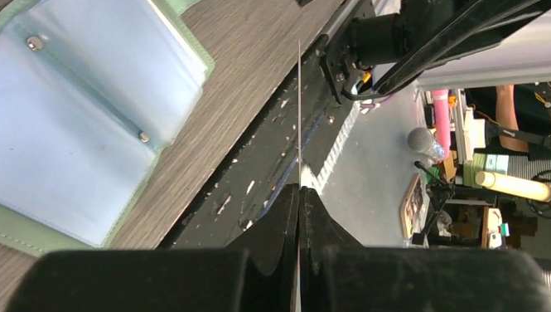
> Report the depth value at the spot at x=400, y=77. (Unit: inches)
About 5.2 in
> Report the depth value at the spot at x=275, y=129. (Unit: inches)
About 13.3 in
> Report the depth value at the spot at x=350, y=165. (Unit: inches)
About 18.7 in
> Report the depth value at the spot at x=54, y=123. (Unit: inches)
About 7.0 in
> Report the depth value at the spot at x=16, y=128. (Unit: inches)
About 6.5 in
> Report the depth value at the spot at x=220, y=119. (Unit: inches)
About 11.0 in
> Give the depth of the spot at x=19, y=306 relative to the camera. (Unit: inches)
About 1.3 in
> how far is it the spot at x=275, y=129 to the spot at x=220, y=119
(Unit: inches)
About 2.9 in
